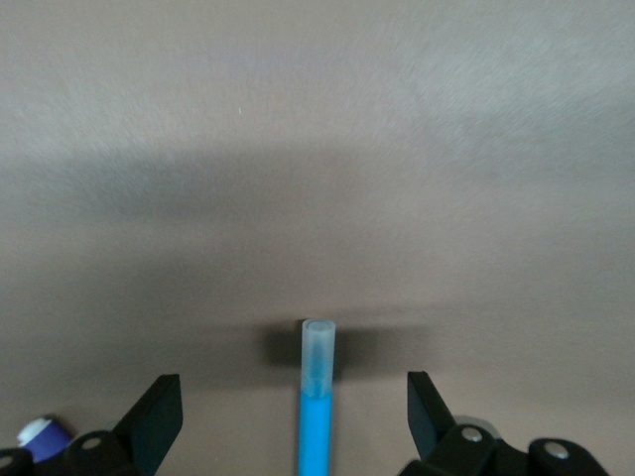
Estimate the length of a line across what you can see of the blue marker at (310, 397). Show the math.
Real size ≈ 1.5 cm
Endpoints: (300, 397), (331, 398)
Apparent size = √((331 − 300)² + (398 − 397)²) = 31 px
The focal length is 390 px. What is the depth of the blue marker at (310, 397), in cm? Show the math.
Depth = focal length × real size ÷ apparent size = 390 × 1.5 ÷ 31 = 18.9 cm
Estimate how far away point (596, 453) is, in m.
0.198
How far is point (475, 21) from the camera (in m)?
0.151
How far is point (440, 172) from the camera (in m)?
0.166
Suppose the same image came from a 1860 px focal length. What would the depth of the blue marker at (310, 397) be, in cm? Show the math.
Depth = focal length × real size ÷ apparent size = 1860 × 1.5 ÷ 31 = 90.0 cm
